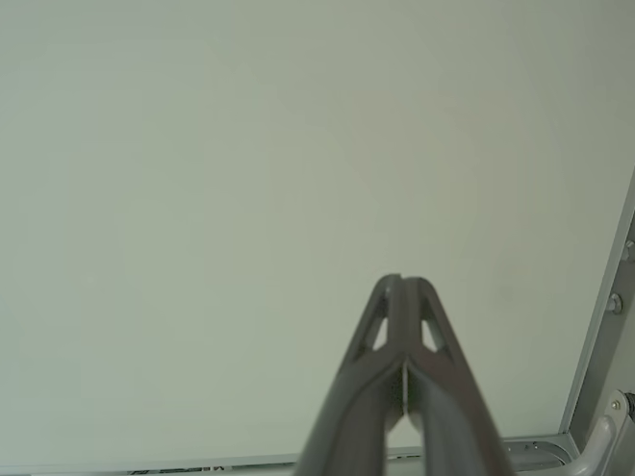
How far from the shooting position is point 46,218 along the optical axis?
2.311 feet

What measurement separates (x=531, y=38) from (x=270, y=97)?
0.34 m

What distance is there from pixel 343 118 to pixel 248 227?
8.23 inches

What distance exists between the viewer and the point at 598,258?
2.270ft

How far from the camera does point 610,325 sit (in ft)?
2.65

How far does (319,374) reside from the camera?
0.82 metres

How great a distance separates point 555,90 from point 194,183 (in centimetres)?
50.0

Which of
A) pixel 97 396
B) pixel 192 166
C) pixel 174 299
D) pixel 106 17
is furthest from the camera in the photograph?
pixel 97 396

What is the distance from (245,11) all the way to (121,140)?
0.763 ft

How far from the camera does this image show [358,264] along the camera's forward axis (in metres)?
0.72

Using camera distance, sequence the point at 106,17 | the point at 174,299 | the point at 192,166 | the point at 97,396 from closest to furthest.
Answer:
the point at 106,17
the point at 192,166
the point at 174,299
the point at 97,396

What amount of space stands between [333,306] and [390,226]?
16.6 centimetres

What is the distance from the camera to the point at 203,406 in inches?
34.08

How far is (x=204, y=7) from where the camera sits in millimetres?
578

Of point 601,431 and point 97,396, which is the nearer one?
point 601,431

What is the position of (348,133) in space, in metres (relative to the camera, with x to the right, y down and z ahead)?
(0.043, -0.140, 0.634)

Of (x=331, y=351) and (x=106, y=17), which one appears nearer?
(x=106, y=17)

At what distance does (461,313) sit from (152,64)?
1.867 ft

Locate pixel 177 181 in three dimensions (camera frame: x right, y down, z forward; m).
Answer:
(-0.187, -0.076, 0.675)

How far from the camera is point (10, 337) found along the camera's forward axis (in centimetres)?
80.2

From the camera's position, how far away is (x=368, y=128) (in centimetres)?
62.8

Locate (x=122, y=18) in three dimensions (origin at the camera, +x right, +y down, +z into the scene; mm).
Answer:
(-225, -257, 589)

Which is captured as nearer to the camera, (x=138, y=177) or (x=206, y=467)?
(x=138, y=177)
